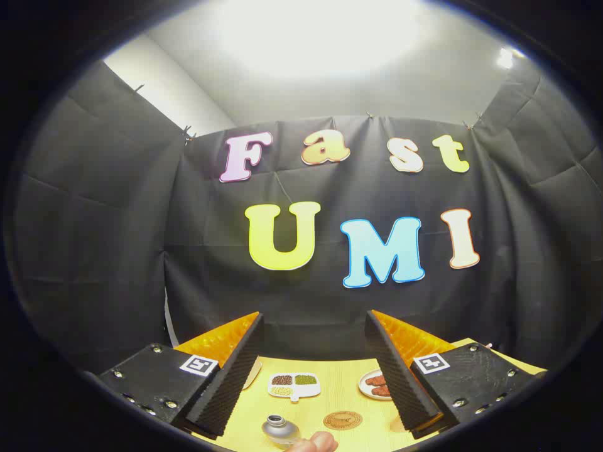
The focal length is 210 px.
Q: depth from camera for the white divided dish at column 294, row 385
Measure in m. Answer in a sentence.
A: It's roughly 0.437 m from the lens.
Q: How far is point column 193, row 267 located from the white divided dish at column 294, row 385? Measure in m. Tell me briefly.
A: 0.718 m or so.
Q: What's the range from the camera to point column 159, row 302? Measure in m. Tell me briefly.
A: 0.768 m, roughly.
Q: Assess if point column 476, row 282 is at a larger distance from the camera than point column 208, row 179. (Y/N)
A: N
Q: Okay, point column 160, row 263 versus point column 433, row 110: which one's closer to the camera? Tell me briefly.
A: Point column 160, row 263, it seems.
